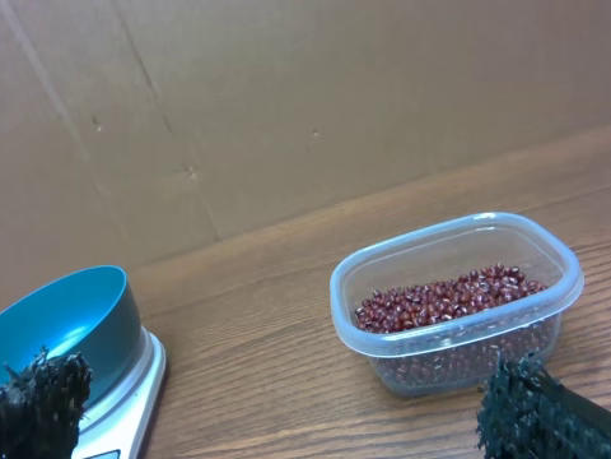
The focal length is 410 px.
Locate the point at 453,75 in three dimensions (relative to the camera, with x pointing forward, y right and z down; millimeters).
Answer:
(562, 200, -207)

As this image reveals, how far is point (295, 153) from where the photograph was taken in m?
0.600

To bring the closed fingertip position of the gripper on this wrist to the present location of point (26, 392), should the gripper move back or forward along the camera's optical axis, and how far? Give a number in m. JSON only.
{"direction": "back", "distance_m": 0.022}

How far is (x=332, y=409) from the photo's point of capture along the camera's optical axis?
0.311 metres

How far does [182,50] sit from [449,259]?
430 mm

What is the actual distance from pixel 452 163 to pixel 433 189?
6.8cm

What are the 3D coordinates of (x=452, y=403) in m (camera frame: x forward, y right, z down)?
(0.285, 0.100, 0.119)

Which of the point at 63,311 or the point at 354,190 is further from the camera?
the point at 354,190

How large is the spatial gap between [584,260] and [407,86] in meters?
0.317

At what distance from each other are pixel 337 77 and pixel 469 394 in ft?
1.391

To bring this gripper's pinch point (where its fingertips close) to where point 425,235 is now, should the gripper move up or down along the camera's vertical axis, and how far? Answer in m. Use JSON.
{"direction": "up", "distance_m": 0.030}

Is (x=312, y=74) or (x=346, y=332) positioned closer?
(x=346, y=332)

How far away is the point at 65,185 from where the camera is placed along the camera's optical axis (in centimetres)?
61.2

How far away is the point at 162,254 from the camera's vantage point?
66.2cm

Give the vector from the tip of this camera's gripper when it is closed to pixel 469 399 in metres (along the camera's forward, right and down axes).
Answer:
(0.189, 0.115, 0.081)

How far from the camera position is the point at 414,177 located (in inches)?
24.31

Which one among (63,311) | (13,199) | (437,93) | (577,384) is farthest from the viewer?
(13,199)

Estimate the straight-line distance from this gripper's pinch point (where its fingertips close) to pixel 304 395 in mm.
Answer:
256

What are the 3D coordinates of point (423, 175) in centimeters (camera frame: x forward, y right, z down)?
(61.6, 17.3, -8.0)

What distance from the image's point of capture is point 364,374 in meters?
0.330

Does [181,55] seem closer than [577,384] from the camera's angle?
No

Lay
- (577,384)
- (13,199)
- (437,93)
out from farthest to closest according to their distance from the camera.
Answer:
1. (13,199)
2. (437,93)
3. (577,384)

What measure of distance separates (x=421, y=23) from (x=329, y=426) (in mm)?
489

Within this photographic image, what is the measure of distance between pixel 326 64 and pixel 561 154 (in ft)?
1.076

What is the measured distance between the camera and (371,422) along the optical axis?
29.2 cm

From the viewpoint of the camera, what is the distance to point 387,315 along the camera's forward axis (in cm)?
31.4

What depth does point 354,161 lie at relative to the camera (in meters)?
0.606
